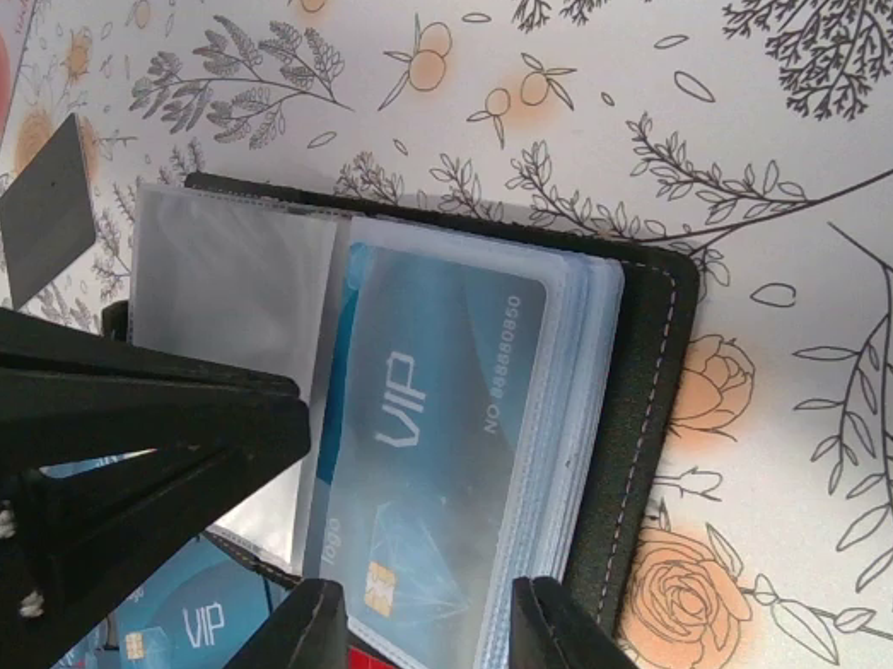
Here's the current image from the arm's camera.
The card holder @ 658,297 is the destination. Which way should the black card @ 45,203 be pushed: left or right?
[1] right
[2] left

[1] right

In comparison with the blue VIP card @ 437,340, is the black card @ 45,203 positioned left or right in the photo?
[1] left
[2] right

[1] left

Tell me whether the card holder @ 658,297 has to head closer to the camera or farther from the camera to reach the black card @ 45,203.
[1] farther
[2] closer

[1] farther

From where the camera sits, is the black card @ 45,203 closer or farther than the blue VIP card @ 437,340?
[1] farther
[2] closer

[1] farther

